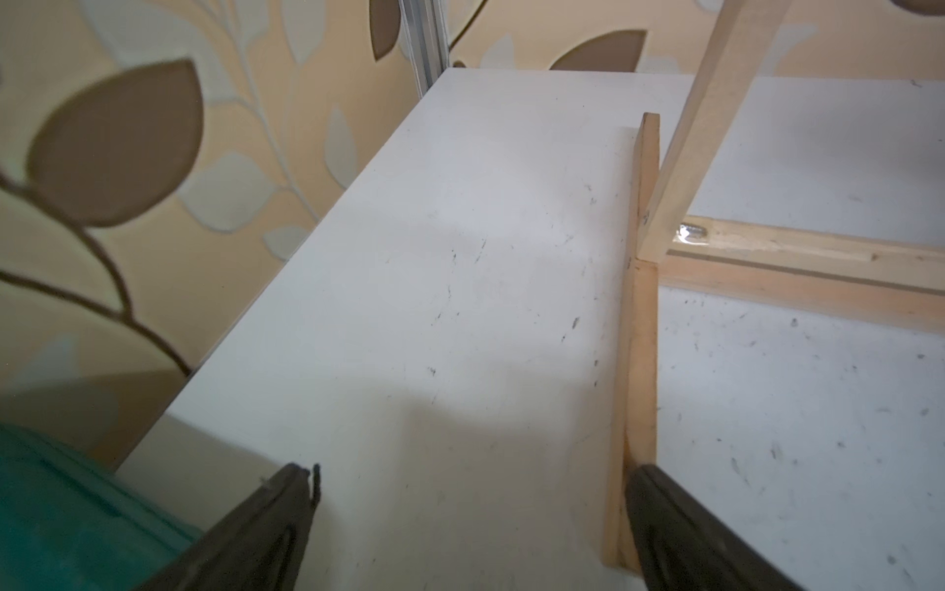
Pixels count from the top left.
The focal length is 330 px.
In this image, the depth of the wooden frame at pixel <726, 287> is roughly 184mm.
